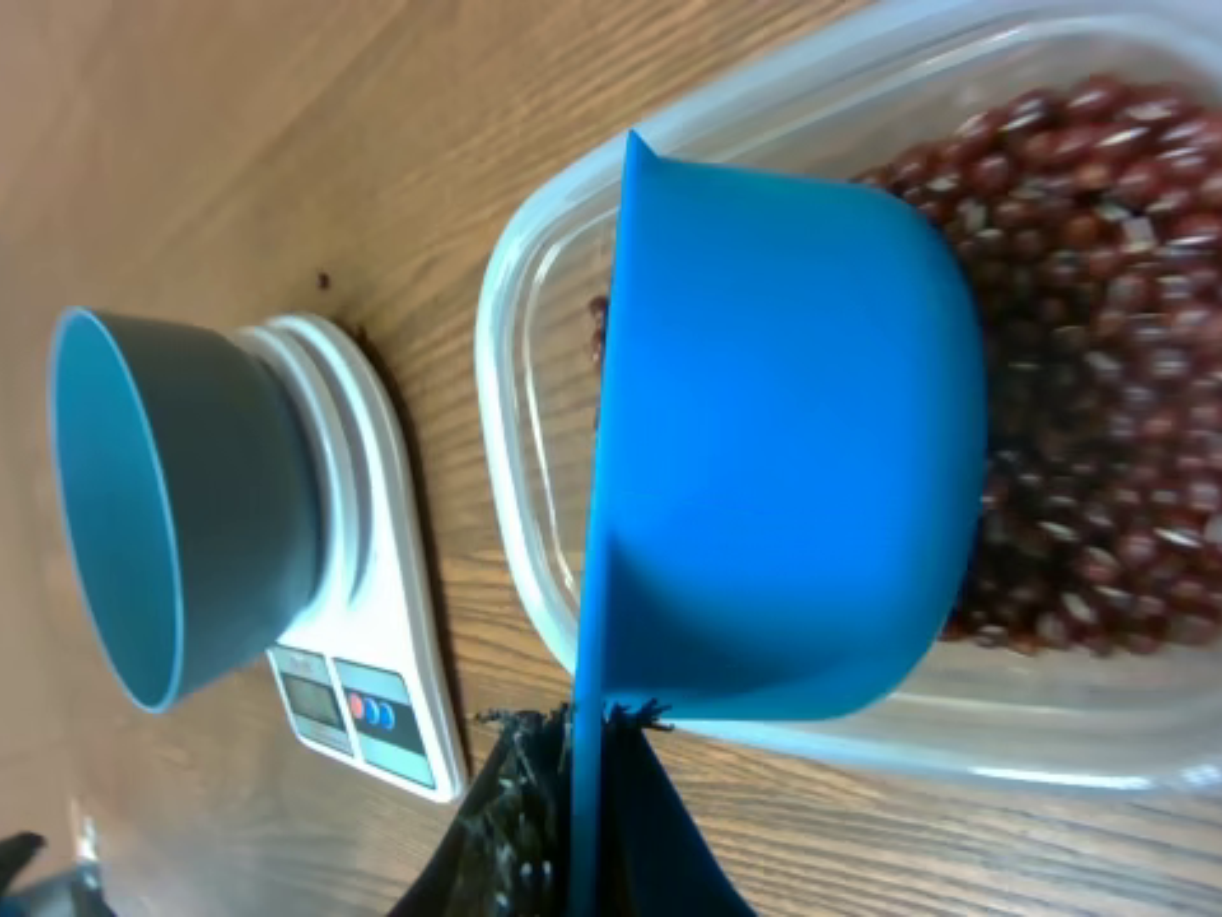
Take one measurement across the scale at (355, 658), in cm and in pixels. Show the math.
Real size ≈ 21.7 cm
Opposite edges: (294, 317), (379, 778)
Size in the image = √((379 − 294)² + (778 − 317)²) = 469 px
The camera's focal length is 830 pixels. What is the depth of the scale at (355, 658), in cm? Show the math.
Depth = focal length × real size / size in the image = 830 × 21.7 / 469 = 38.4 cm
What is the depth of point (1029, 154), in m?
0.132
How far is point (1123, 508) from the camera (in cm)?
12.9
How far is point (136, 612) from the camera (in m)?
0.390
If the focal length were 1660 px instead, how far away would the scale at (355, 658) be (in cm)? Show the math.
Depth = focal length × real size / size in the image = 1660 × 21.7 / 469 = 76.8 cm
